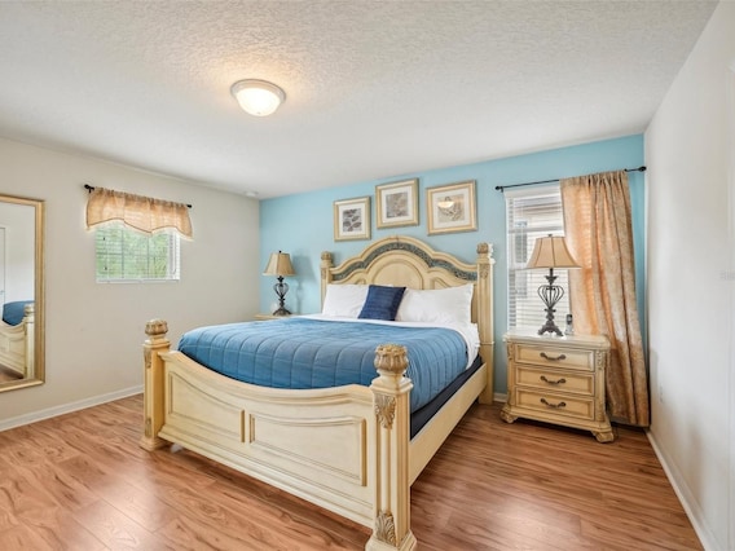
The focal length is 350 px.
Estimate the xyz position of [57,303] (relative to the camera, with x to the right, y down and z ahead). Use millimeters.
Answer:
(-2842, 256, 3045)

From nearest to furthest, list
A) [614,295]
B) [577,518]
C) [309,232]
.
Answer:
[577,518]
[614,295]
[309,232]

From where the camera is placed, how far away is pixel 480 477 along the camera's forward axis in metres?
2.13

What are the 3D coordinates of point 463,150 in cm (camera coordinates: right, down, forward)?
(88, -115, 325)

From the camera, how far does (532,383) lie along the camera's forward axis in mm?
2868

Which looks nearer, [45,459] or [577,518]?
[577,518]

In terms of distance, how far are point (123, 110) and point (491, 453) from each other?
3.48 metres

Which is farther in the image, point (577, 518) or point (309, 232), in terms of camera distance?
point (309, 232)

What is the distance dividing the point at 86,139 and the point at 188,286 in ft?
6.10

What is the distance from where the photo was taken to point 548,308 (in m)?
3.08

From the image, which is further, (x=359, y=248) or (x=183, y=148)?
(x=359, y=248)

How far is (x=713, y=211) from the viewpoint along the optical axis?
1616 millimetres

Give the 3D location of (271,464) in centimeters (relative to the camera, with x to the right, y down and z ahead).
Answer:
(-55, 107, 193)

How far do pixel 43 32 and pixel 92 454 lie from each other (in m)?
2.54

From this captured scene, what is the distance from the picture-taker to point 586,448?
2.53 metres

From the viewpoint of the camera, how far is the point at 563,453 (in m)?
2.44

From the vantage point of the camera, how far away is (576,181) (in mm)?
3093

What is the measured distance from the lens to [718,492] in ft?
5.05

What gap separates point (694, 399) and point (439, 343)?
50.9 inches

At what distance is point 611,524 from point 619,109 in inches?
101

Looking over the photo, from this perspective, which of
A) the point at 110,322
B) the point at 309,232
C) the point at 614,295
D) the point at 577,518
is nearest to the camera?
the point at 577,518

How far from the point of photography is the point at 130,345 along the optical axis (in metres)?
3.58

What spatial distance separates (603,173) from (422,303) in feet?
6.11
